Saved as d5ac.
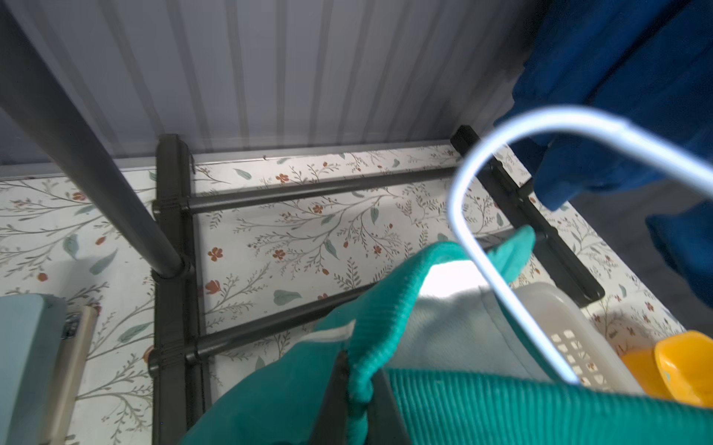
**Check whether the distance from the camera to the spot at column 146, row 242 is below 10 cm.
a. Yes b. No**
b

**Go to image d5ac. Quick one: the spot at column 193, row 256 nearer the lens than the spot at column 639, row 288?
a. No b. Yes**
b

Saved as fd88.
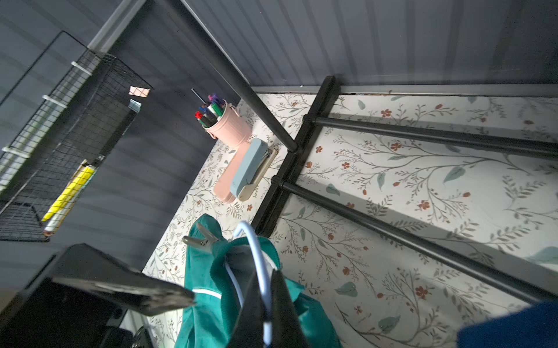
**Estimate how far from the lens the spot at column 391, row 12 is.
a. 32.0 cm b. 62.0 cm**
a

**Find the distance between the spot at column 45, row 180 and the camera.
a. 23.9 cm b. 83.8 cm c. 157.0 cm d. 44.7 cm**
d

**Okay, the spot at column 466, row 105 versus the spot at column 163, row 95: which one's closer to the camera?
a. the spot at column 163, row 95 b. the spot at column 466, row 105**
b

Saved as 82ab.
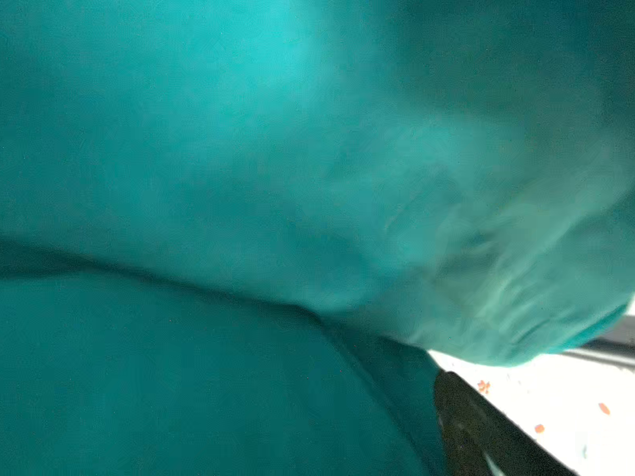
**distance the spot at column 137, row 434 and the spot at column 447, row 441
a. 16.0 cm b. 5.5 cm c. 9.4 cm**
c

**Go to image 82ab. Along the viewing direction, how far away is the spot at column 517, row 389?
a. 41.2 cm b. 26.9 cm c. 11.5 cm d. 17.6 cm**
b

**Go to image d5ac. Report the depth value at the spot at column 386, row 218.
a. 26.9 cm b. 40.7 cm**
b

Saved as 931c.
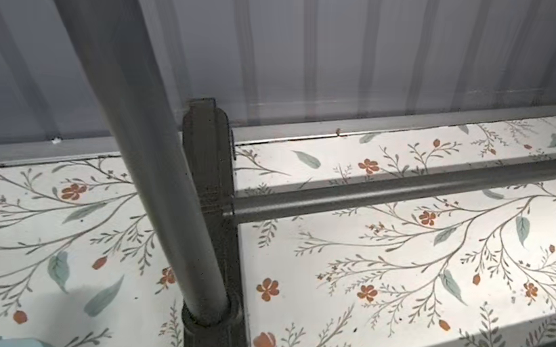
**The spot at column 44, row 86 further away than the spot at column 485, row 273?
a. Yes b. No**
a

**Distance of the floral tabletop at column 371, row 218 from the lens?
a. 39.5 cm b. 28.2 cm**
a

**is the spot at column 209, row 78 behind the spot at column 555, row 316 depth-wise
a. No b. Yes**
b

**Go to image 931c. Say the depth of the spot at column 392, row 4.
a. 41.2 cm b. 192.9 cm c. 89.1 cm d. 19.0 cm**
a

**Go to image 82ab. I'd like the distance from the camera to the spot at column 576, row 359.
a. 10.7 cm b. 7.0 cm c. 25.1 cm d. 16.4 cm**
c

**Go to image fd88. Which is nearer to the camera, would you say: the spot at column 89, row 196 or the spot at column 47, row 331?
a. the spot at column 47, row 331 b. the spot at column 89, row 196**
a

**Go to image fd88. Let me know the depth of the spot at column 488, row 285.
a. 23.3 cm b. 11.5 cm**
a

